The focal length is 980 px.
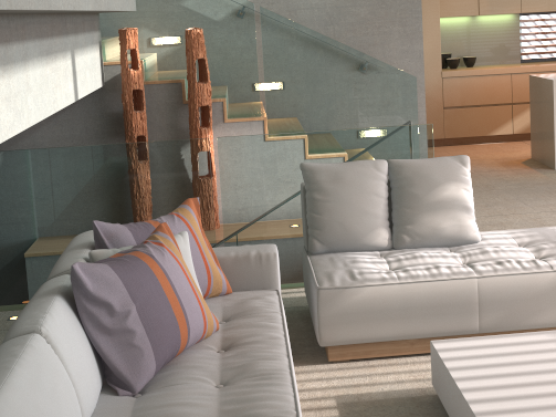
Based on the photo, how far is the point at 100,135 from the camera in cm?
794

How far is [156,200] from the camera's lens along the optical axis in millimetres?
6002

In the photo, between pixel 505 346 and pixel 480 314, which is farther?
pixel 480 314

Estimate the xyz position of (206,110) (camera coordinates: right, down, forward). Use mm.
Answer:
(-574, -791, 7837)

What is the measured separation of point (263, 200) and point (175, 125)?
215 cm

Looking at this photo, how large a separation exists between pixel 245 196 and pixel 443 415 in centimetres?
227

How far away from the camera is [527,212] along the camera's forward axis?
307 inches

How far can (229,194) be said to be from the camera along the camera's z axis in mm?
6012

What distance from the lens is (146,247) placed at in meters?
3.90

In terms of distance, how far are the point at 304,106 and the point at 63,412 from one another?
17.5 feet

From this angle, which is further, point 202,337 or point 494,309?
point 494,309

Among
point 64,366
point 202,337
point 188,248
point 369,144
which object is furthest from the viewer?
point 369,144

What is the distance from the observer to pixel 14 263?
6041mm

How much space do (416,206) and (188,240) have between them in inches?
58.6

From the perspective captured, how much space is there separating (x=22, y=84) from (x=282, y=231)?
1906mm

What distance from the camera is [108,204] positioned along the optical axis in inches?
236

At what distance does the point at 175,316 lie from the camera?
3.79m

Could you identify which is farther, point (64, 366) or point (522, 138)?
point (522, 138)

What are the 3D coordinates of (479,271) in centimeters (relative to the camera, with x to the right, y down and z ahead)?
(99, 31, 479)

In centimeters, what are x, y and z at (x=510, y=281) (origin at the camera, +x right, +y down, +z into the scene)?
(113, 36, 475)

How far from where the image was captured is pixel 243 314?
4.38m

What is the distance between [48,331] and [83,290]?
1.22 ft

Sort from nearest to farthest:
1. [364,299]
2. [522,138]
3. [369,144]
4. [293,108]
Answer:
1. [364,299]
2. [369,144]
3. [293,108]
4. [522,138]
